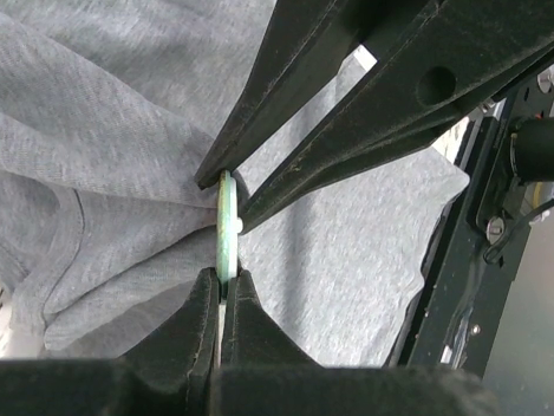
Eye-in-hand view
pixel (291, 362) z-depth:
7.8 centimetres
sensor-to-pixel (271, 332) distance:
9.1 centimetres
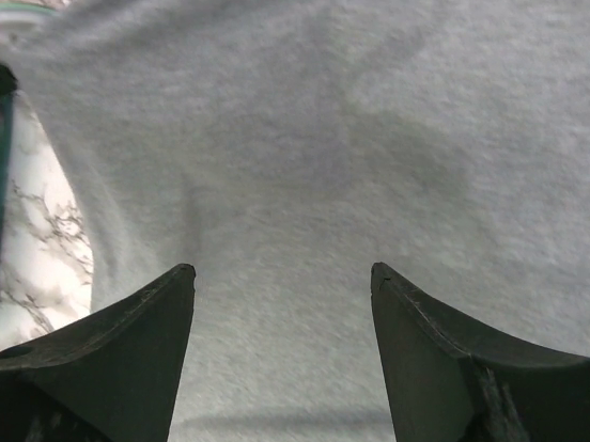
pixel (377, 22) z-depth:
22.5 centimetres
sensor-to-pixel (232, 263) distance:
29.7 centimetres
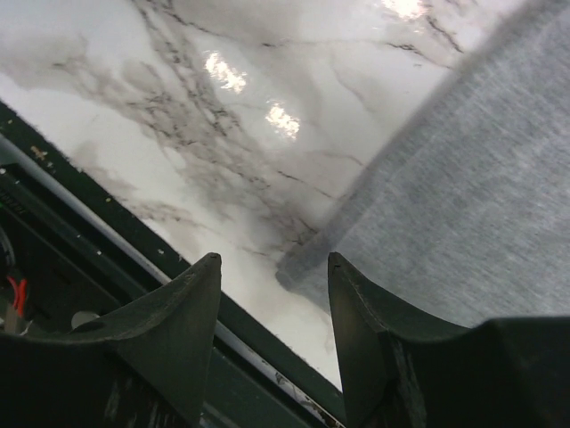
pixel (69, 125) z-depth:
17.7 centimetres
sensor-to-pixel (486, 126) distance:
12.8 centimetres
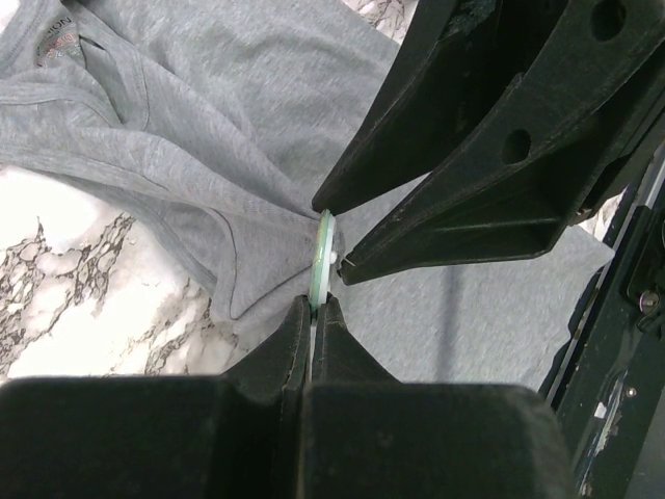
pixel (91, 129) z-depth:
23.7 centimetres
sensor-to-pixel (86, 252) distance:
26.8 centimetres
